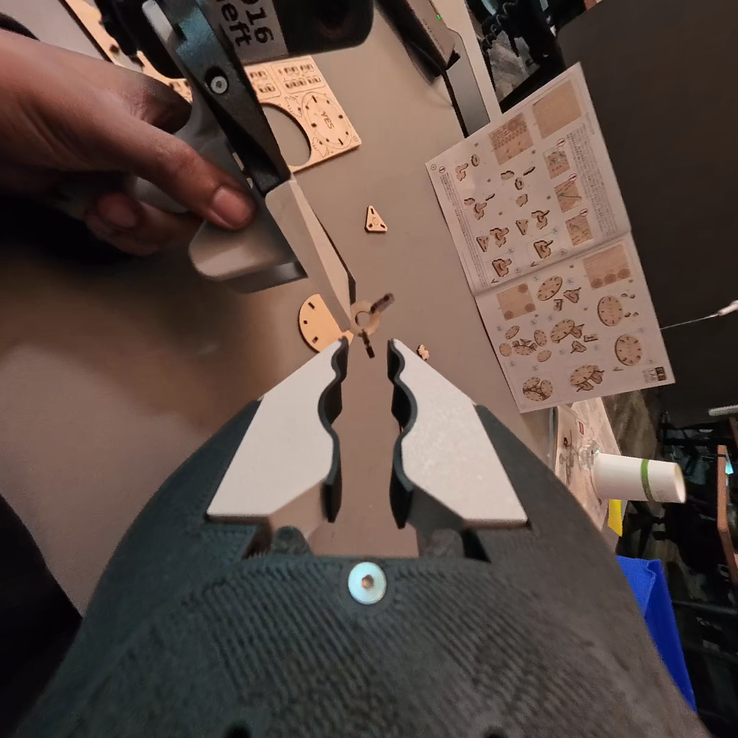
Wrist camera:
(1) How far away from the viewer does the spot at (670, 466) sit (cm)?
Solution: 50.8 cm
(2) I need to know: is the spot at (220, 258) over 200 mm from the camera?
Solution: no
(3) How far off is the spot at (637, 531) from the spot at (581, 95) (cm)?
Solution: 317.9 cm
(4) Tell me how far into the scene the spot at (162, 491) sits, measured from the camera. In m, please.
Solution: 0.068 m
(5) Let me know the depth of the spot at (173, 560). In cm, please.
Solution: 5.6 cm
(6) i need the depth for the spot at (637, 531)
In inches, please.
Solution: 94.2 in
